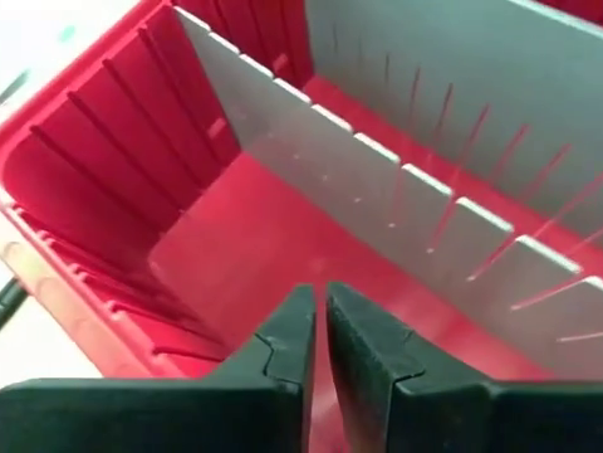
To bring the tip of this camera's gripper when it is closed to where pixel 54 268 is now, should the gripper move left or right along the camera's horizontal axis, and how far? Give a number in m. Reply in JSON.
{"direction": "left", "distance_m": 0.129}

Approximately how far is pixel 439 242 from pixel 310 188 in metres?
0.14

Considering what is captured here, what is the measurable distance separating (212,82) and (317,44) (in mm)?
132

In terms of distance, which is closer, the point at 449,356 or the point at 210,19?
the point at 449,356

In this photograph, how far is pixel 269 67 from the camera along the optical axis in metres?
0.40

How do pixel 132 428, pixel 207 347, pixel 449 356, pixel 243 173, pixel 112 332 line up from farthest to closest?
pixel 243 173, pixel 207 347, pixel 112 332, pixel 449 356, pixel 132 428

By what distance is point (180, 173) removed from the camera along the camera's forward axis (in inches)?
14.97

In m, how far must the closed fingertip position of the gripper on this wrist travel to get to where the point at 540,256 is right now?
0.13

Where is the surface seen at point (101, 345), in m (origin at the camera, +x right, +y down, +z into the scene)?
(-0.091, 0.054, 0.179)

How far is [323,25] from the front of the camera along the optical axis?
0.38m

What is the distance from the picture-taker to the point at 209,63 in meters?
0.31

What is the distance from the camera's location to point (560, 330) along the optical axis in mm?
239

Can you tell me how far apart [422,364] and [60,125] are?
27.7 centimetres

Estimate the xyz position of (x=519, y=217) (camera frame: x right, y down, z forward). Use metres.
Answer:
(0.199, -0.009, 0.378)

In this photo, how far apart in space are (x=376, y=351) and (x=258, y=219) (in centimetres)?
35.1

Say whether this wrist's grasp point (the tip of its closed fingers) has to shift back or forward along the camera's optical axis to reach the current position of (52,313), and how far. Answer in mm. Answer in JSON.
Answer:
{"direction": "forward", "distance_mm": 77}

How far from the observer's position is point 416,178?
0.21 m

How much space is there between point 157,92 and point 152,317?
0.17m

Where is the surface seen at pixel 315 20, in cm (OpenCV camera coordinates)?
(1.3, -19.2, 38.1)

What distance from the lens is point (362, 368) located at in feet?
0.24

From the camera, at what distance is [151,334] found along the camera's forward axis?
197 millimetres

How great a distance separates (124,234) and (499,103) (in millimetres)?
324

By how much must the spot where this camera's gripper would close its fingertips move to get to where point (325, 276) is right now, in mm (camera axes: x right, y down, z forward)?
(17, 27, 274)

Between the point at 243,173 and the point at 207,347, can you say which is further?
the point at 243,173

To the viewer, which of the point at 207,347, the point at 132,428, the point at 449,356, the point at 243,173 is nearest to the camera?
the point at 132,428

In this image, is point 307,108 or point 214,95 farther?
point 214,95

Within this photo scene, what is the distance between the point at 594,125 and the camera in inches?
10.51
